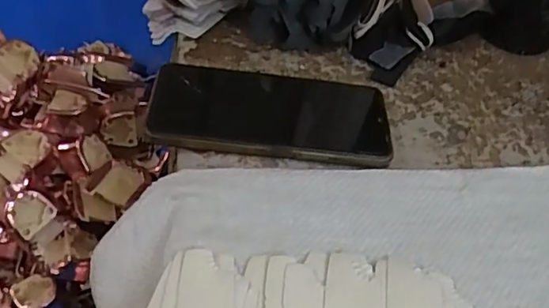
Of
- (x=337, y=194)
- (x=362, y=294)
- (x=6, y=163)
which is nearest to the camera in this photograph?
(x=362, y=294)

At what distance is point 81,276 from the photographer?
1.351ft

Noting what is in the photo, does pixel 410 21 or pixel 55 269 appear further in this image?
pixel 410 21

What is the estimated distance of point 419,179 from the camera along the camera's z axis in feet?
1.183

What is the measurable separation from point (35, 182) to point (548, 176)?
357 mm

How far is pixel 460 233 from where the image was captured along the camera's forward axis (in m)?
0.337

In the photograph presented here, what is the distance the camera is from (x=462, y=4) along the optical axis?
1.628 feet

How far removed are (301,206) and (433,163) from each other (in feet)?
0.359

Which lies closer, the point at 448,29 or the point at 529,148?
the point at 529,148

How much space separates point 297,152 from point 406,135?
89 millimetres

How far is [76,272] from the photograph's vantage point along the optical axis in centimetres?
40.7

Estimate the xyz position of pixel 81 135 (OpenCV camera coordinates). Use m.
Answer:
(-0.152, -0.015, 0.438)

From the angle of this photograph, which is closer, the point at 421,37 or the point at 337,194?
the point at 337,194

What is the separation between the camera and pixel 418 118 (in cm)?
41.4

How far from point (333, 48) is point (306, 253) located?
215 millimetres

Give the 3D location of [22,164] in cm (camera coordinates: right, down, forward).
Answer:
(-17.9, 0.8, 39.6)

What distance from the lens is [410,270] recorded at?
308mm

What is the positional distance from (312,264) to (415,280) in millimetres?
57

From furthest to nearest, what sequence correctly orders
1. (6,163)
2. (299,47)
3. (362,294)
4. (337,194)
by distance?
1. (299,47)
2. (6,163)
3. (337,194)
4. (362,294)

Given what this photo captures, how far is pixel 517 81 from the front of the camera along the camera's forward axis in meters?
0.464

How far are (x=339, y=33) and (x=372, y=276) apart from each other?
0.228 m

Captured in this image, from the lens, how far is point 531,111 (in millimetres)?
436

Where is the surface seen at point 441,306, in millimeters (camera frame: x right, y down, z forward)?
(89, 81, 296)
